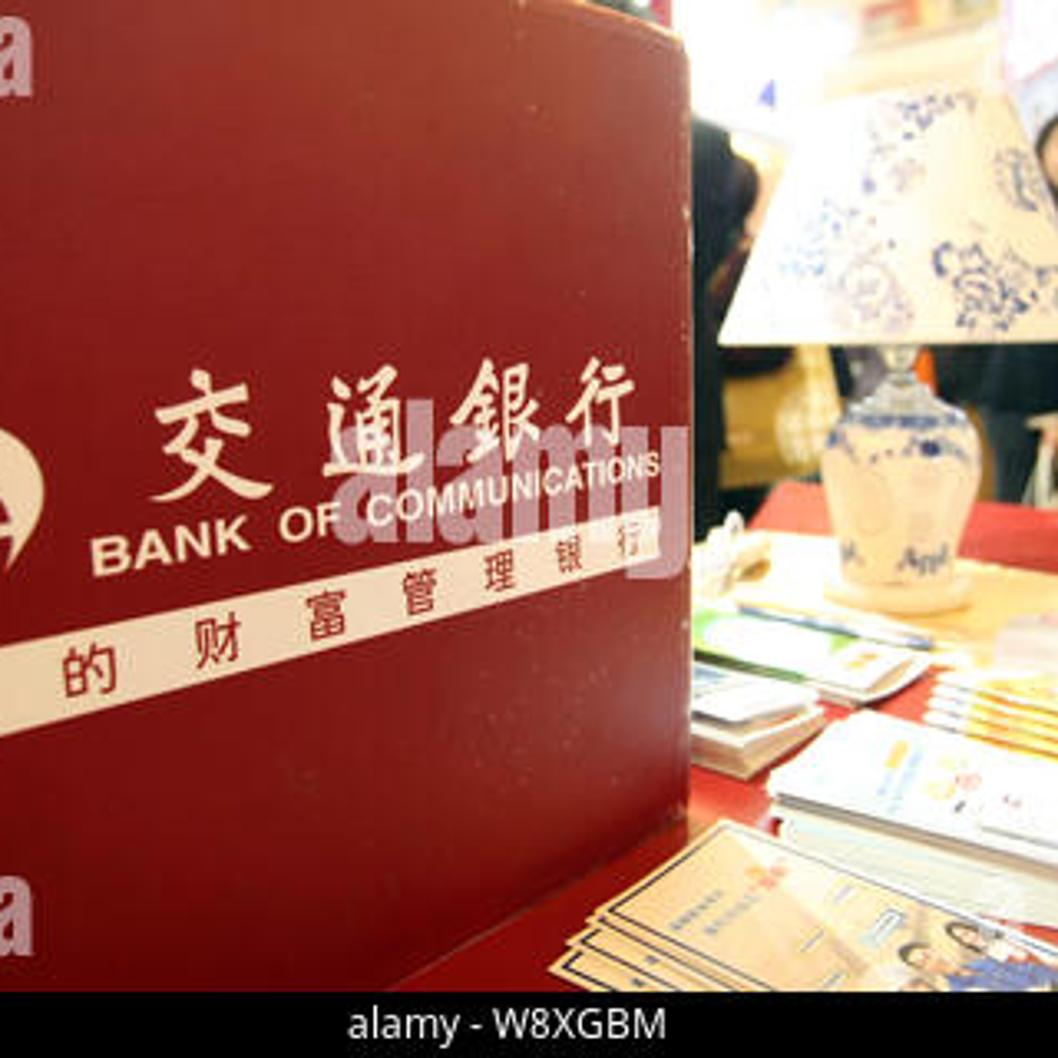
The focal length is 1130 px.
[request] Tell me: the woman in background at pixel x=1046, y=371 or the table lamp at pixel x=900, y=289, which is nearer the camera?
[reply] the table lamp
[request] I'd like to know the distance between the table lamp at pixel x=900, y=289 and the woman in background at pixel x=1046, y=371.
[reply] 158.8 centimeters
